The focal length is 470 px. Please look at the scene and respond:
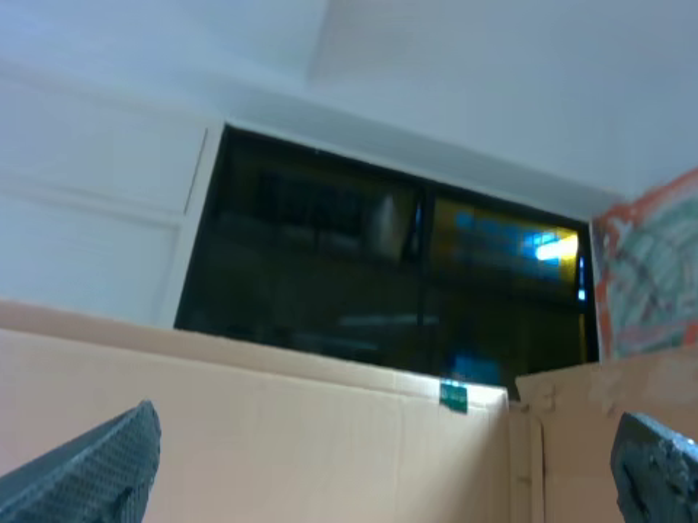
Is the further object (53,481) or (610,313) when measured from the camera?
(610,313)

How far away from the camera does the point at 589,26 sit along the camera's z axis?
1.742 meters

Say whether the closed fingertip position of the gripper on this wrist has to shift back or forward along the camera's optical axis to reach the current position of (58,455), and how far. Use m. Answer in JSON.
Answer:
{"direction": "back", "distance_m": 0.021}

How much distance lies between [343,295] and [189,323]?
74.0cm

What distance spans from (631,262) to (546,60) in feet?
4.564

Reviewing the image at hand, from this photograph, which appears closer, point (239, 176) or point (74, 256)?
point (74, 256)

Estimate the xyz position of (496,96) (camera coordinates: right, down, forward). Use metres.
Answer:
(0.673, -0.750, 2.087)

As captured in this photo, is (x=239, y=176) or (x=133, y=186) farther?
(x=239, y=176)

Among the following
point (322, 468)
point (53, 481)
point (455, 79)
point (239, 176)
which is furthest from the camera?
point (239, 176)

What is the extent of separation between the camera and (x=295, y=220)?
2445 mm

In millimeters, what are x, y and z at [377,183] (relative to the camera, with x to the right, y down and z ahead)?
(165, -436, 2642)

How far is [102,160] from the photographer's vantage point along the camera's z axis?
2.164 meters

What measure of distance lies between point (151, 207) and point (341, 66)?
3.434 feet

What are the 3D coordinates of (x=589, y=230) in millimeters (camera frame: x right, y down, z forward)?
(1621, -211, 3040)

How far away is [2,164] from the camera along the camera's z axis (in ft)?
6.703

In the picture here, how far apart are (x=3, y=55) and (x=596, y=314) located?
3.313m

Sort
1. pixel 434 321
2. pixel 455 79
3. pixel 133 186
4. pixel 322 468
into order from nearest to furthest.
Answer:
pixel 322 468, pixel 455 79, pixel 133 186, pixel 434 321

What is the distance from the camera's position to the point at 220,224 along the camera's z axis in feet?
7.621

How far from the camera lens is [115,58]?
2.075 metres

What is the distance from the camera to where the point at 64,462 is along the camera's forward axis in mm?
73

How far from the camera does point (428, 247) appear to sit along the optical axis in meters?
2.651

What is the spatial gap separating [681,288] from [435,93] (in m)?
1.612

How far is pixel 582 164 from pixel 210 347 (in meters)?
2.431

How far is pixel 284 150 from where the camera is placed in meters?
2.514

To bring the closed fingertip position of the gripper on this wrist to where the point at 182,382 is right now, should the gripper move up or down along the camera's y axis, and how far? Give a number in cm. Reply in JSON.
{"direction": "down", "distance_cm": 11.0}

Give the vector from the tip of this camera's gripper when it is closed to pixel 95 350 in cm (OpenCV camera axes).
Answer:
(-29.3, 6.7, 46.1)

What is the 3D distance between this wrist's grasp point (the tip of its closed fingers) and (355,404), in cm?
57.2
